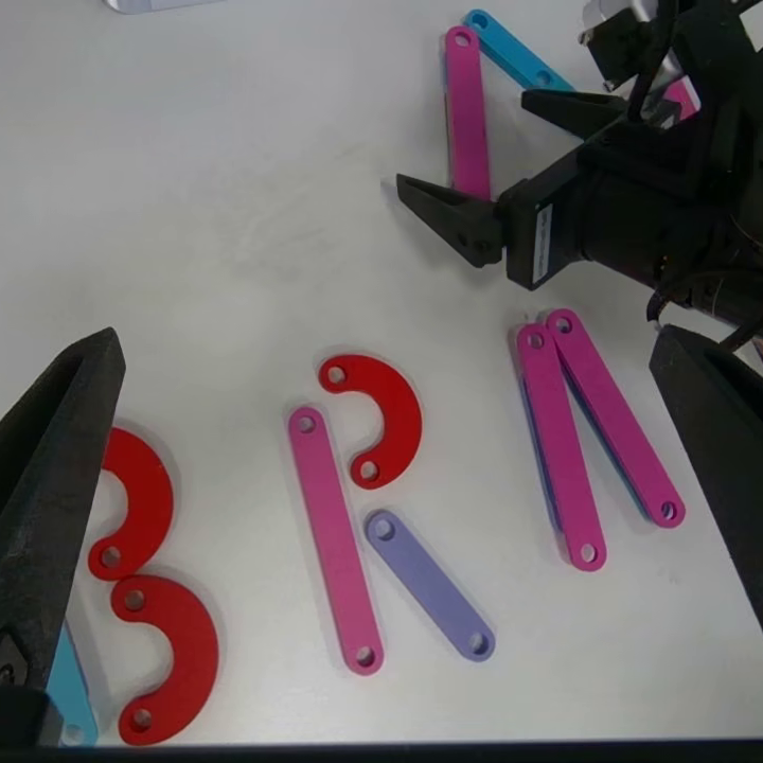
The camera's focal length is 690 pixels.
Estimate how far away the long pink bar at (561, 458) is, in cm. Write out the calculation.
Real span ≈ 13.1 cm
Opposite edges: (529, 326), (589, 570)
Span in the image = √((589 - 529)² + (570 - 326)²) = 251 px
Distance = focal length · real span / span in the image = 690 · 13.1 / 251 = 36.0 cm
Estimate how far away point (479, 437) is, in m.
0.358
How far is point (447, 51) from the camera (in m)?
0.397
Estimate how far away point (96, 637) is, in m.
0.303
